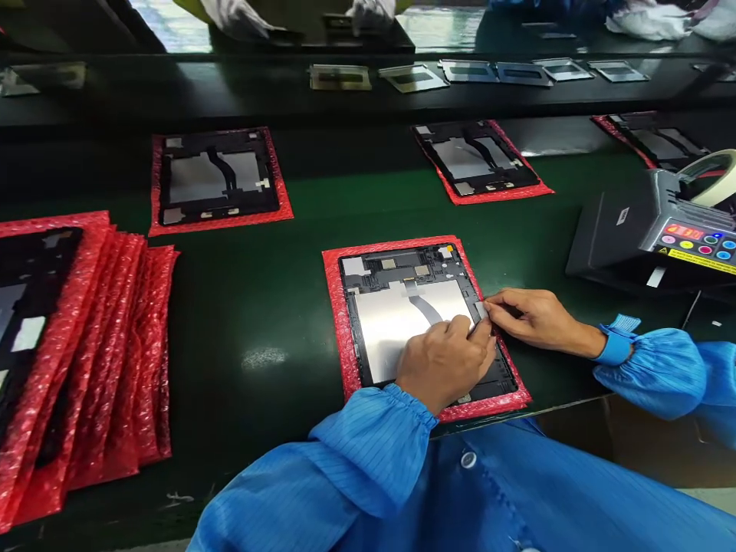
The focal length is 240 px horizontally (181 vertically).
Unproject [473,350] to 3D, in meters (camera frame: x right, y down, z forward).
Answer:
(0.097, 0.092, 0.204)

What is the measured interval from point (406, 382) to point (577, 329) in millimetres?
187

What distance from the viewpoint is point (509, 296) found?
9.30 inches

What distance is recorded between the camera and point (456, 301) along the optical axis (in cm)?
28.9

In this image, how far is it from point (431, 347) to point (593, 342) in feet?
0.529

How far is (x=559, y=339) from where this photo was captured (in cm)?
20.7

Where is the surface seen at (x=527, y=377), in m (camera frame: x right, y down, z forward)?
(0.205, 0.174, 0.272)

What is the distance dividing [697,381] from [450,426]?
8.80 inches

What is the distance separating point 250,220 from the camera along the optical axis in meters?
0.401

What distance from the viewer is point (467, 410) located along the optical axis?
0.236 meters

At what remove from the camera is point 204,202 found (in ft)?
1.358

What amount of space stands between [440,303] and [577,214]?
0.319 m

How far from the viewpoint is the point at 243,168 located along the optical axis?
1.466ft

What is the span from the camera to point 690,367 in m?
0.152

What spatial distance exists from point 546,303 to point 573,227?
0.240 metres

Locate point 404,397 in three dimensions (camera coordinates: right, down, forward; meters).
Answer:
(0.034, 0.143, 0.207)

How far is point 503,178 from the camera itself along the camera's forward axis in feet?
1.303

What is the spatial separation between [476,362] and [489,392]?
2.93 inches
